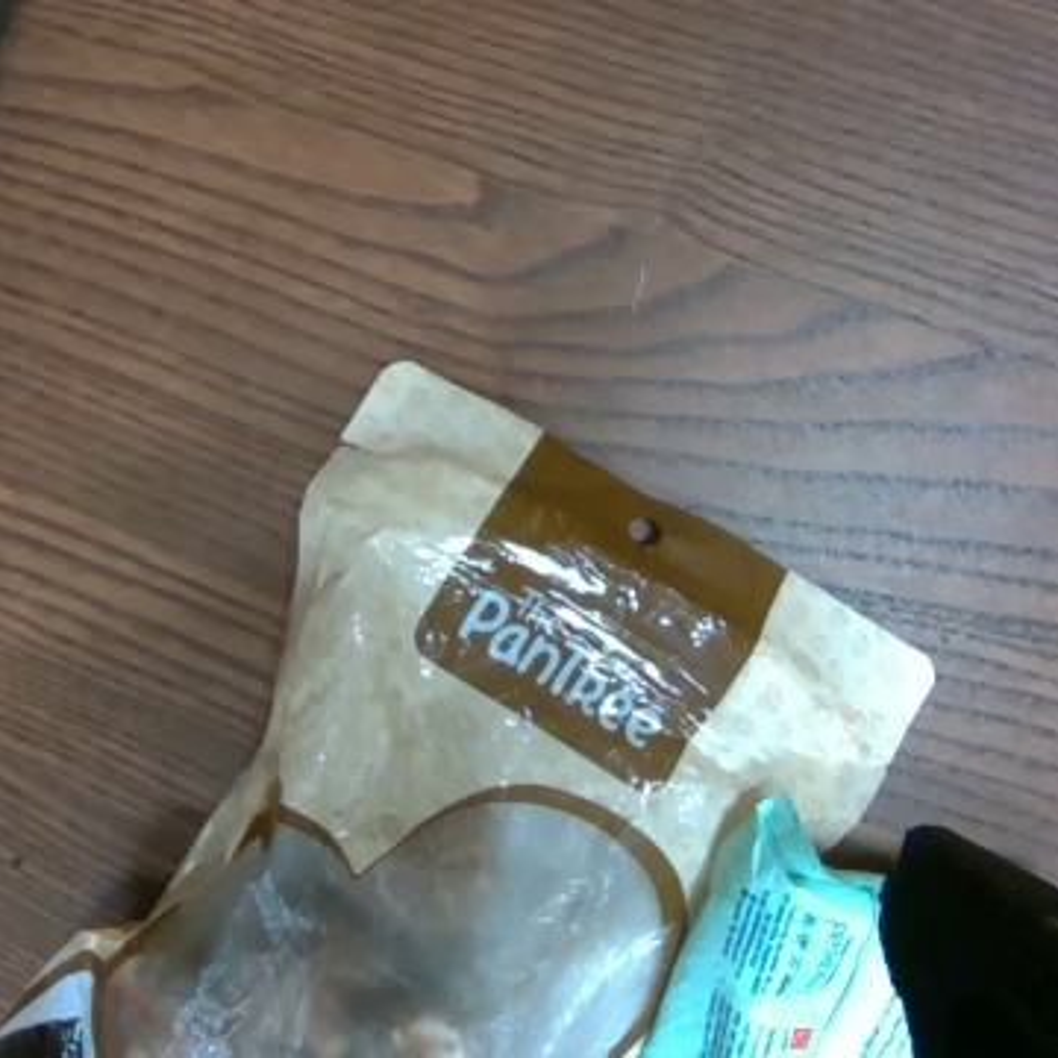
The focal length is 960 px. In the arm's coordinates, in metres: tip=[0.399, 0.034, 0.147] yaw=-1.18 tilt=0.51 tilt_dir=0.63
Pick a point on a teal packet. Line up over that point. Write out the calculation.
Teal packet: pixel (783, 988)
Going straight down, the gripper lands at: (490, 700)
Error right in the picture ≈ 0.064 m
Error up in the picture ≈ -0.060 m
Picture right, in the arm's axes = (cos(yaw), sin(yaw)) = (cos(-1.18), sin(-1.18)) = (0.381, -0.925)
Picture up, in the arm's axes = (-sin(yaw), cos(yaw)) = (0.925, 0.381)
Move = error right × picture right + error up × picture up = 0.064 × (0.381, -0.925) + (-0.060) × (0.925, 0.381) = (-0.031, -0.082) m
New position = tip + move = (0.399, 0.034) + (-0.031, -0.082) = (0.368, -0.048) m
Length of the move = √((-0.031)² + (-0.082)²) = 0.088 m
Lined up before moving (within 0.02 m)? 0.088 ≥ 0.02, so no
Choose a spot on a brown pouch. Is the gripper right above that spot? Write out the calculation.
Brown pouch: pixel (568, 677)
Going straight down, the gripper lands at: (490, 700)
Error right in the picture ≈ 0.018 m
Error up in the picture ≈ 0.006 m
Picture right, in the arm's axes = (cos(yaw), sin(yaw)) = (cos(-1.18), sin(-1.18)) = (0.381, -0.925)
Picture up, in the arm's axes = (-sin(yaw), cos(yaw)) = (0.925, 0.381)
Move = error right × picture right + error up × picture up = 0.018 × (0.381, -0.925) + 0.006 × (0.925, 0.381) = (0.012, -0.014) m
New position = tip + move = (0.399, 0.034) + (0.012, -0.014) = (0.411, 0.020) m
Length of the move = √(0.012² + (-0.014)²) = 0.018 m
Lined up (within 0.02 m)? 0.018 < 0.02, so yes
